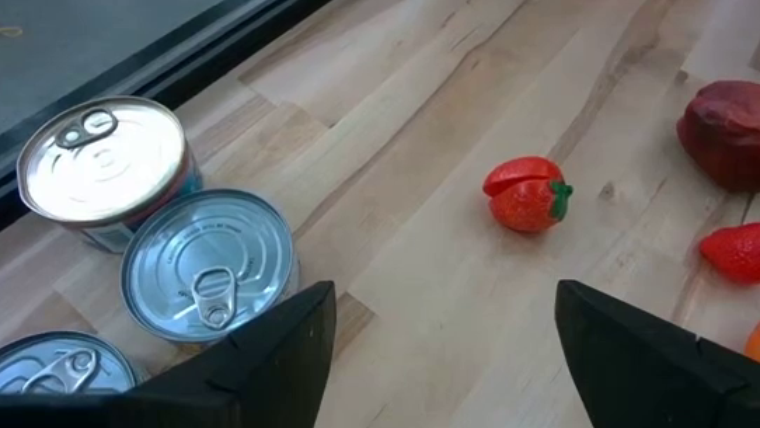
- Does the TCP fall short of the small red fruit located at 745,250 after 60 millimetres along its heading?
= Yes
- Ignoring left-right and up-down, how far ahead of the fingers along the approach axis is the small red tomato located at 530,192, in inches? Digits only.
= 5.9
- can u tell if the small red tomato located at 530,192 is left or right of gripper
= right
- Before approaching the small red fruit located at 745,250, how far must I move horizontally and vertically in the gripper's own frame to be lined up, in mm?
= right: 184, then down: 51
